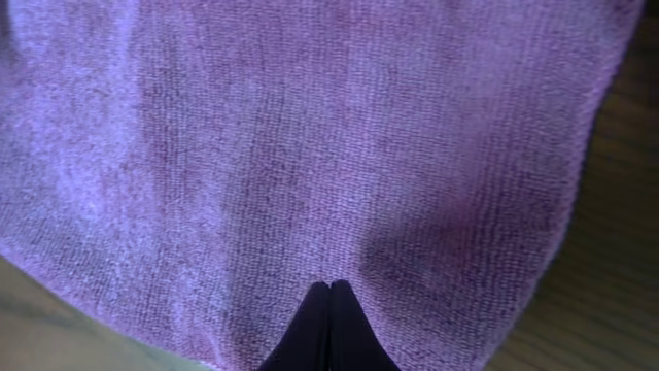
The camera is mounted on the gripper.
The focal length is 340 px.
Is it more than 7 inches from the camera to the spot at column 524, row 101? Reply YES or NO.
NO

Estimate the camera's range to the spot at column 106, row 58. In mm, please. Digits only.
122

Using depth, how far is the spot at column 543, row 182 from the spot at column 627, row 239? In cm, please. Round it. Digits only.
3

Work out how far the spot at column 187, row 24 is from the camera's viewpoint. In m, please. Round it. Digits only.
0.11

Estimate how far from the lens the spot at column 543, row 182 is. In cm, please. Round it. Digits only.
9

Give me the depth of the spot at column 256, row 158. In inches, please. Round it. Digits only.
4

